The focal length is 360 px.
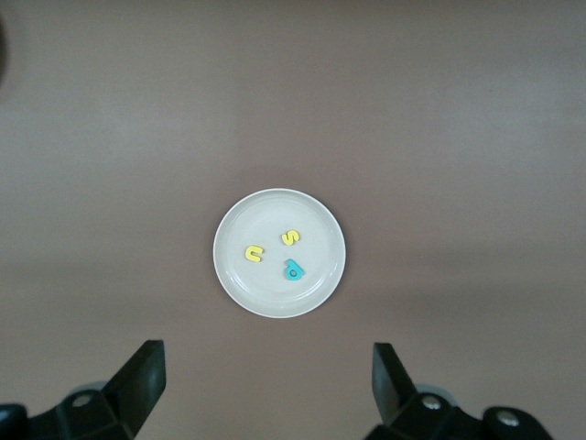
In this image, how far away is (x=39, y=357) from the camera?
0.59 metres

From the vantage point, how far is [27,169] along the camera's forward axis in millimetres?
547

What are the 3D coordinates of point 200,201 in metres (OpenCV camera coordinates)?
(-0.146, -0.031, 0.547)

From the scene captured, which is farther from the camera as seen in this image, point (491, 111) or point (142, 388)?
point (491, 111)

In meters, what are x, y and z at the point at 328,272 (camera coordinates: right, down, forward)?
(0.050, 0.079, 0.544)

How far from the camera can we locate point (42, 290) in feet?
1.88

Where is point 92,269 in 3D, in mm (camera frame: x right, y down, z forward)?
(-327, 78, 565)

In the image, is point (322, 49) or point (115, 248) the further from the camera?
point (115, 248)

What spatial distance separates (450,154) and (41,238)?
652mm

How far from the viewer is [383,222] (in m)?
0.54

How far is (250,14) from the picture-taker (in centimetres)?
51.1

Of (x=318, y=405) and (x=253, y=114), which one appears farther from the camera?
(x=318, y=405)

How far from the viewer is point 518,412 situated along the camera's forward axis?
0.323ft

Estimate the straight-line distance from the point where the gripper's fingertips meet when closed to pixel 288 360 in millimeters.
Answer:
445

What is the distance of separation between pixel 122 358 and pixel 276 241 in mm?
328

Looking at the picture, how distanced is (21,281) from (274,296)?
413 mm

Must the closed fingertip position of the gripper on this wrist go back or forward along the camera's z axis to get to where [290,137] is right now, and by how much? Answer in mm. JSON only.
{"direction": "forward", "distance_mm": 368}

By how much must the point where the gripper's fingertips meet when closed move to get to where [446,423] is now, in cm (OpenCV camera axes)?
(5.2, -0.4, -6.8)

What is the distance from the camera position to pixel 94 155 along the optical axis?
54.2 centimetres

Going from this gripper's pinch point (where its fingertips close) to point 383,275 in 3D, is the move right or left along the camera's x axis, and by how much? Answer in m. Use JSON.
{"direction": "right", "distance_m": 0.148}

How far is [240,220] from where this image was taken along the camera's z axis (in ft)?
1.77

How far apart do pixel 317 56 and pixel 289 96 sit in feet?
0.23

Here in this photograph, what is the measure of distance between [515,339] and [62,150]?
0.77m

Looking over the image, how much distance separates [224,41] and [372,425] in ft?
2.13

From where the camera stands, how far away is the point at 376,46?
51.2 cm
